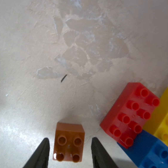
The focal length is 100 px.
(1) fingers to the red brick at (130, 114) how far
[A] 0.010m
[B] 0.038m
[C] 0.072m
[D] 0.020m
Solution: C
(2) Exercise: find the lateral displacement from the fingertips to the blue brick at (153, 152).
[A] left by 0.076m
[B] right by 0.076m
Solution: B
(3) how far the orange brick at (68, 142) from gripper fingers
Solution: 0.009m
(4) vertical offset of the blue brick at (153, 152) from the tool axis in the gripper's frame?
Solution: Down by 0.004m
